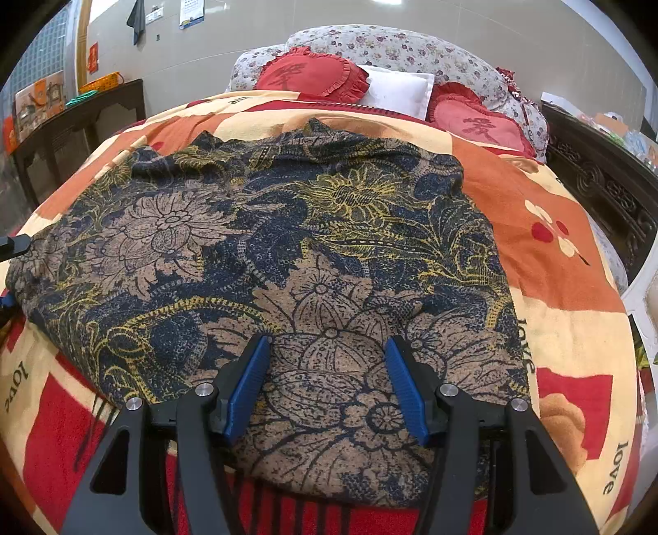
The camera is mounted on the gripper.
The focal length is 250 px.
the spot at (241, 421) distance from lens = 67 millimetres
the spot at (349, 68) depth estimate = 545 millimetres
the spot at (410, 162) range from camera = 203 millimetres
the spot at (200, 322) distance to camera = 111 millimetres
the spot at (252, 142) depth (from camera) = 254 millimetres
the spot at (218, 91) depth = 1038 millimetres
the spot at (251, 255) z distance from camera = 137 millimetres
